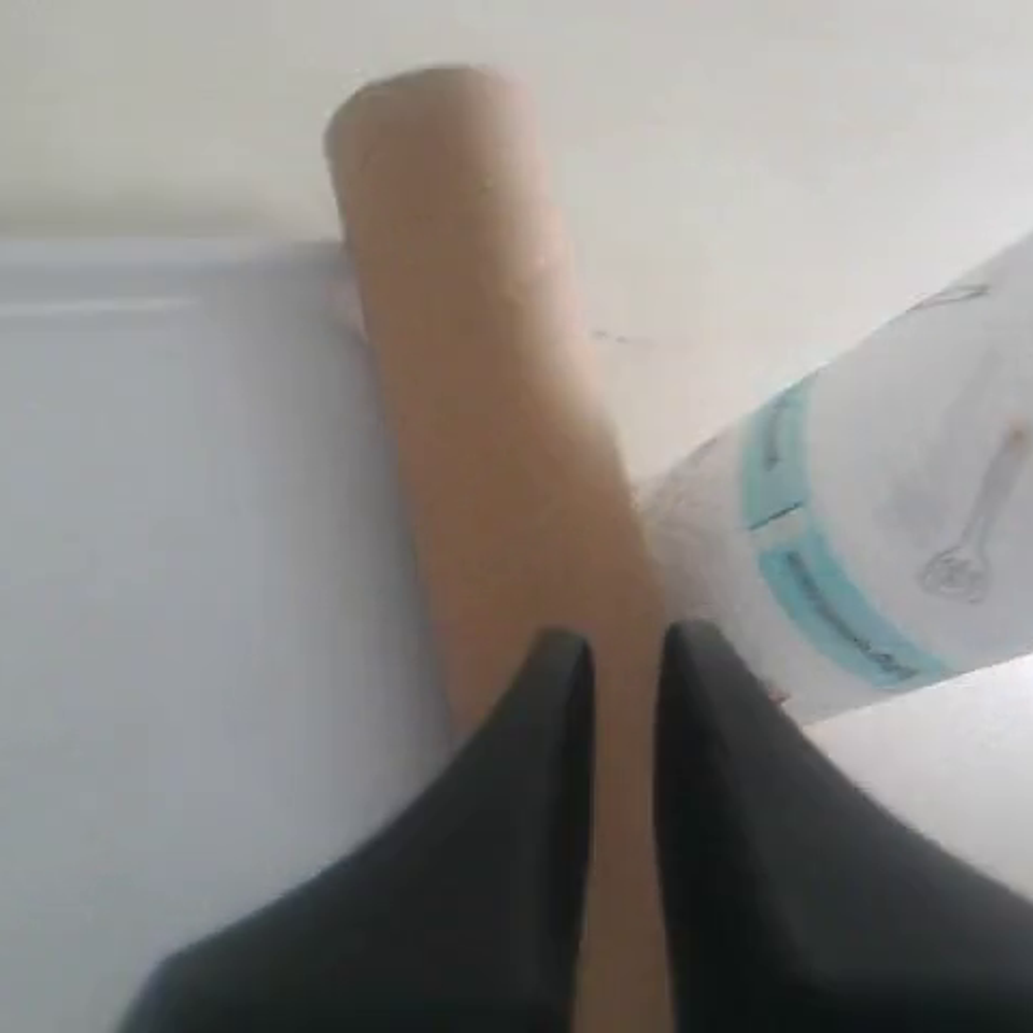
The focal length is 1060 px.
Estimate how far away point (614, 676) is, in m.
0.215
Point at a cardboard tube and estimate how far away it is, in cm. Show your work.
Pixel: (528, 528)
Endpoints: (421, 577), (640, 528)
Size in pixels = sqrt((640 - 421)^2 + (577 - 528)^2) = 224 px
Physical size ≈ 4.9 cm
Depth = focal length * physical size / size in pixels = 1060 * 4.9 / 224 = 23.2 cm
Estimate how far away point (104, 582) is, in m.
0.211
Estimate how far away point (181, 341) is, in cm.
23.8
